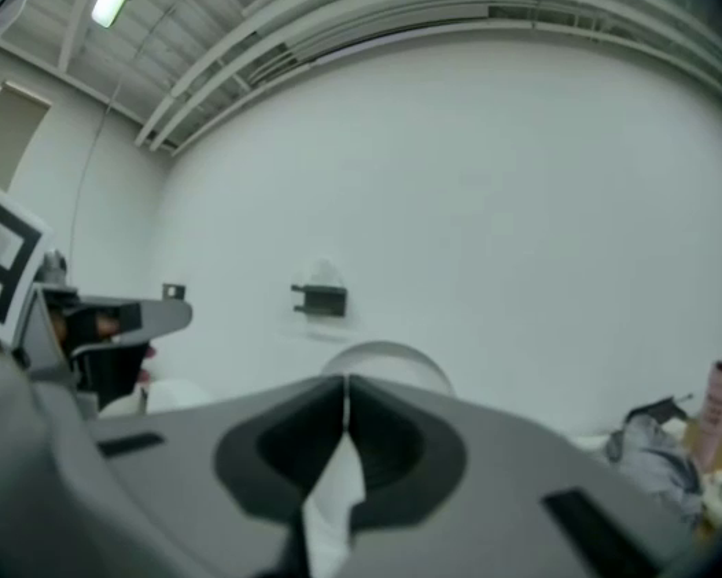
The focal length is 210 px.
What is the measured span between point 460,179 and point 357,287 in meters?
0.521

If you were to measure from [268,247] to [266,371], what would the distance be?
541mm

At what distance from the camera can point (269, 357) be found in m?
0.789

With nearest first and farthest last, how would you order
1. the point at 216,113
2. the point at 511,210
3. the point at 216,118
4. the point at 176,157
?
1. the point at 511,210
2. the point at 216,118
3. the point at 216,113
4. the point at 176,157

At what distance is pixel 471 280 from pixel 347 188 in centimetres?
56.4

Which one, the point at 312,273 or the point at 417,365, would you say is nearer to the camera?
the point at 417,365

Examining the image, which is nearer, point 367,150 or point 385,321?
point 385,321

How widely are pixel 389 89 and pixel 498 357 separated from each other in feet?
4.024

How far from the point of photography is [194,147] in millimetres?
1474

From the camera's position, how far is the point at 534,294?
0.518 metres

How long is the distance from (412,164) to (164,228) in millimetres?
2151

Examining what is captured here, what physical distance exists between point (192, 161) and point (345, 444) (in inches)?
95.71

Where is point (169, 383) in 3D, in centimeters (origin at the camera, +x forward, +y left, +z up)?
(65.4, 82.6, -43.4)

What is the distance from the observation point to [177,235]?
1242 millimetres

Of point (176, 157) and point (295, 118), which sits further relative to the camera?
point (176, 157)

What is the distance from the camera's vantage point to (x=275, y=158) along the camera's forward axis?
942mm

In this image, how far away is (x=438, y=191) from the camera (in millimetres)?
646

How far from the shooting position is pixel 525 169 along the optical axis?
1.808 feet

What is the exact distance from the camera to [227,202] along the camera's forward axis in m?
1.037

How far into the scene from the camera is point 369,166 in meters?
0.744

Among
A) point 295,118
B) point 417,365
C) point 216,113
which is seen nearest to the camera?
point 417,365

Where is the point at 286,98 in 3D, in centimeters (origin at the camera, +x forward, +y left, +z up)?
(102.7, 49.3, 130.2)

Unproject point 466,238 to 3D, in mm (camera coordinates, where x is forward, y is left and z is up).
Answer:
(603, -331, 155)
